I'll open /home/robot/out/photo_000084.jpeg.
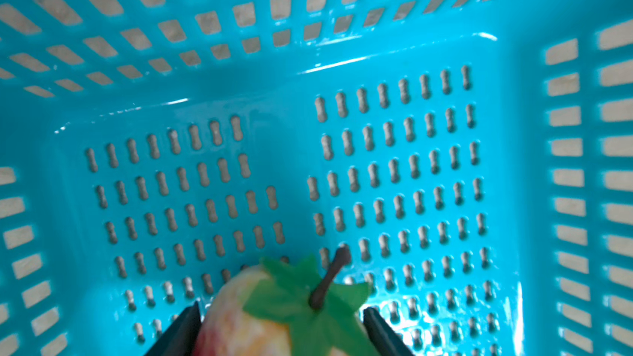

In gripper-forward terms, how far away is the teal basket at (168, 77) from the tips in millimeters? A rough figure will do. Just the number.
38

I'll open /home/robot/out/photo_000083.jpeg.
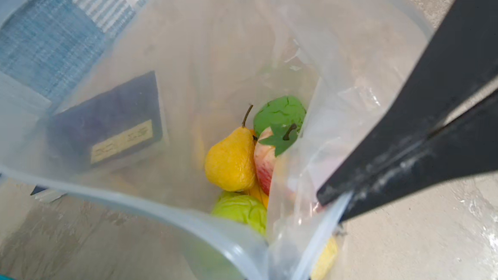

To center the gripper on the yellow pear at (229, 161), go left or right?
left

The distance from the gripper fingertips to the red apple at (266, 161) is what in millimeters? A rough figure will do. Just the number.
185

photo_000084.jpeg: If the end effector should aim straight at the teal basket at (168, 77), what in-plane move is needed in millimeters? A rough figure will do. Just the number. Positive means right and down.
(-40, -77)

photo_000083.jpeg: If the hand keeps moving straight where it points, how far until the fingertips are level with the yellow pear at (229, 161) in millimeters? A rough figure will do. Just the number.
173

